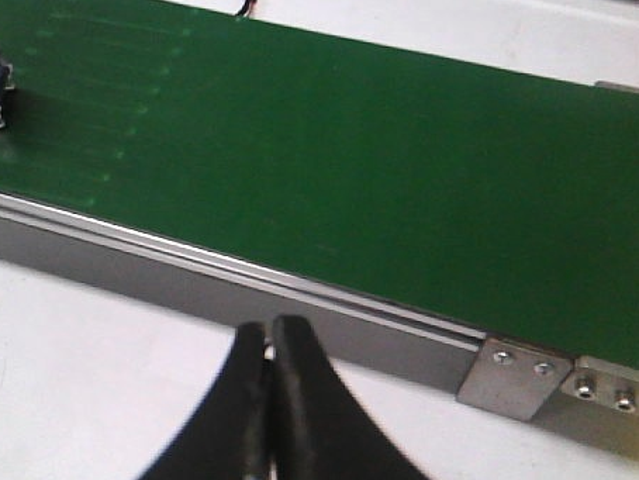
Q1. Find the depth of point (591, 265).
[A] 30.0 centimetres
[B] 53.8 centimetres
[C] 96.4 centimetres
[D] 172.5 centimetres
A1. A

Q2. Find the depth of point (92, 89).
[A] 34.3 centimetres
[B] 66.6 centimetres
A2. A

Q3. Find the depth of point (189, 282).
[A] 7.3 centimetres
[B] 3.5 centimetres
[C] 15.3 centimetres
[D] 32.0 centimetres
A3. D

